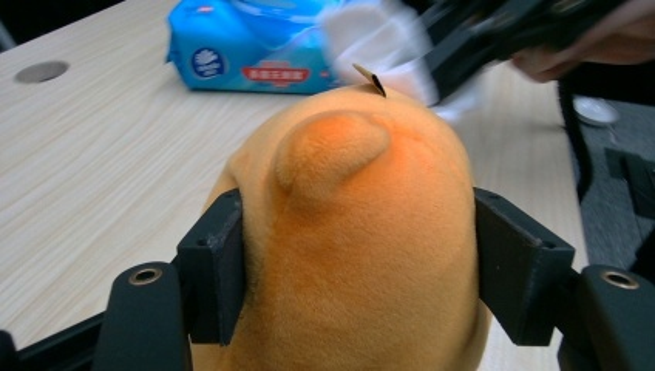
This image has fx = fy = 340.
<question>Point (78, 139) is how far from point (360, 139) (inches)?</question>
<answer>Approx. 11.7 inches.</answer>
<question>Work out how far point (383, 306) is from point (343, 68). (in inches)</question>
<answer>Approx. 3.6 inches.</answer>
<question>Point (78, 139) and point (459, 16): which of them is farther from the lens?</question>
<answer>Point (78, 139).</answer>
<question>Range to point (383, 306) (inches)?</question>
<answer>Approx. 2.8 inches.</answer>
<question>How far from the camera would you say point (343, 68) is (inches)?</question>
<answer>Approx. 5.0 inches.</answer>
